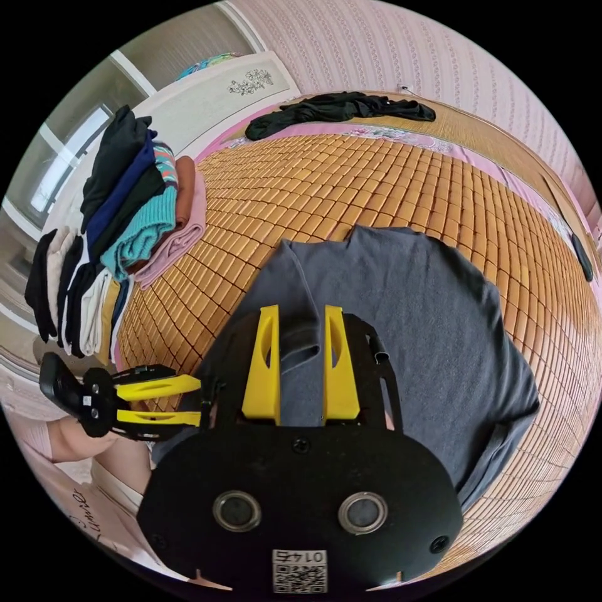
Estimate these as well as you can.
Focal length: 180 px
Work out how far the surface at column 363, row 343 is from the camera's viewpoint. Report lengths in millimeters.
Around 85mm

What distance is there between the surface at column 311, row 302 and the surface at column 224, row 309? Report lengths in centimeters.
Around 12.3cm

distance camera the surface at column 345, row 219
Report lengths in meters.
Around 0.212m

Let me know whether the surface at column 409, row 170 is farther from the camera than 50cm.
No

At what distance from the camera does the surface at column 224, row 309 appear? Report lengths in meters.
Around 0.225m

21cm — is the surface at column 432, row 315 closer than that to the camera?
Yes

